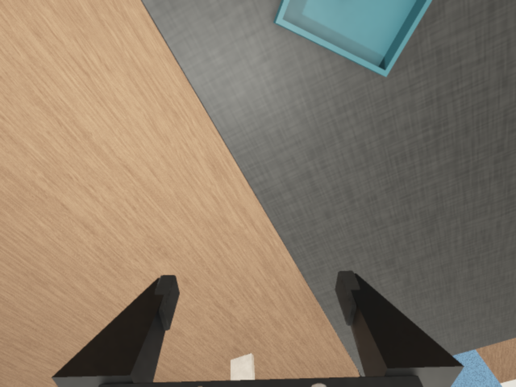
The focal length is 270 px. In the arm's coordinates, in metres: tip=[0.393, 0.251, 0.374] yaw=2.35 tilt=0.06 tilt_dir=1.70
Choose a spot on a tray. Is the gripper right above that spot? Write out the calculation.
Tray: at (355, 27)
Going straight down, the gripper lands at: (243, 107)
Gap right in the image: about 0.146 m
Gap up in the image: about 0.096 m
Image right, in the arm's axes = (cos(yaw), sin(yaw)) = (cos(2.35), sin(2.35)) = (-0.703, 0.711)
Image up, in the arm's axes = (-sin(yaw), cos(yaw)) = (-0.711, -0.703)
Move = gap right * image right + gap up * image up = 0.146 * (-0.703, 0.711) + 0.096 * (-0.711, -0.703) = (-0.171, 0.036) m
Target = tip + move = (0.393, 0.251) + (-0.171, 0.036) = (0.222, 0.287) m
Distance to move = sqrt((-0.171)^2 + 0.036^2) = 0.175 m
Lined up (within 0.02 m)? 0.175 >= 0.02, so no
